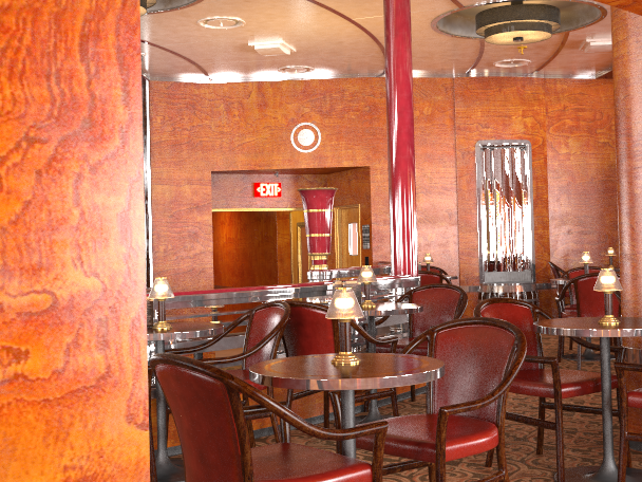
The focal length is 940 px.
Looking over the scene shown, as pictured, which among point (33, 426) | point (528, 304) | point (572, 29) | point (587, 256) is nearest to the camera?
point (33, 426)

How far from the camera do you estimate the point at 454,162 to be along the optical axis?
1176cm

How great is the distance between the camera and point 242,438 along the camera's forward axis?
2611 mm

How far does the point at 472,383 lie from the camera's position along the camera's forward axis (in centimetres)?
357

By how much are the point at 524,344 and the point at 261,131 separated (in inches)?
339

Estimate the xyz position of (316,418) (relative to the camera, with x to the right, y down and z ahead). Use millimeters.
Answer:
(-29, 1095, 5836)

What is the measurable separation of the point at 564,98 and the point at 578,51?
1559 millimetres

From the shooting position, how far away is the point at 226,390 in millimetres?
2570

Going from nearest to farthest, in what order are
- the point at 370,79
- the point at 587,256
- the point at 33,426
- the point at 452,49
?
the point at 33,426, the point at 587,256, the point at 452,49, the point at 370,79

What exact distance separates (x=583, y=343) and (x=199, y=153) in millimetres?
7693

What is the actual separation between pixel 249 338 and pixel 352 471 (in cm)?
235

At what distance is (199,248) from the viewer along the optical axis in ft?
38.3

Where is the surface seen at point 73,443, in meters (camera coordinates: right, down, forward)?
(-0.55, 0.45, 2.09)

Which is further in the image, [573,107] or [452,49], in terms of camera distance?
[573,107]

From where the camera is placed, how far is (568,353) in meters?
8.94

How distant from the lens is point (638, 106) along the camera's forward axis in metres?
4.82

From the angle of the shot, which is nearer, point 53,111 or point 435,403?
point 53,111

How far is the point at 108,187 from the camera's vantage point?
7.03 feet

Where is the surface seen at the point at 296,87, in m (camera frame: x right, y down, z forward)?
(-0.31, -1.92, 11.64)

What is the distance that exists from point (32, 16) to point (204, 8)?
20.9ft

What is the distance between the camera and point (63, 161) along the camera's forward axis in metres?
2.09

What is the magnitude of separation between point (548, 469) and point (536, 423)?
340 mm

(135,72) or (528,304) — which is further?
(528,304)
